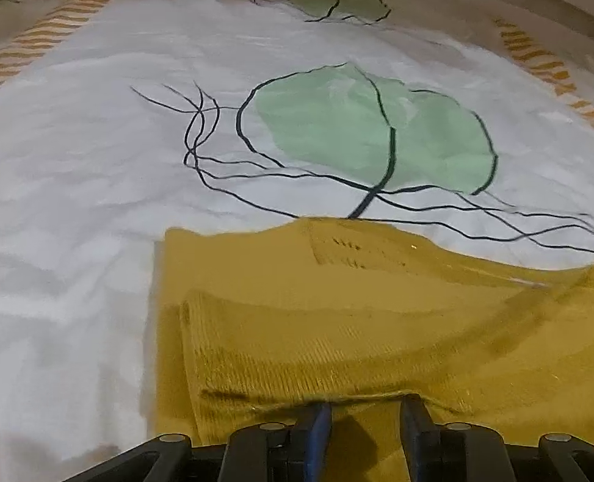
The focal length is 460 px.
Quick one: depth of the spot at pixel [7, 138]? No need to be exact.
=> about 31 centimeters
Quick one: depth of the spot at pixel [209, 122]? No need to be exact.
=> about 37 centimeters
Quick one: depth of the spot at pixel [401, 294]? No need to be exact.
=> about 21 centimeters
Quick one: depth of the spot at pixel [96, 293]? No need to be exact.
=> about 20 centimeters
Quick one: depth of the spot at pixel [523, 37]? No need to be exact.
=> about 81 centimeters
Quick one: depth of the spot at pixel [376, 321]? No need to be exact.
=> about 18 centimeters
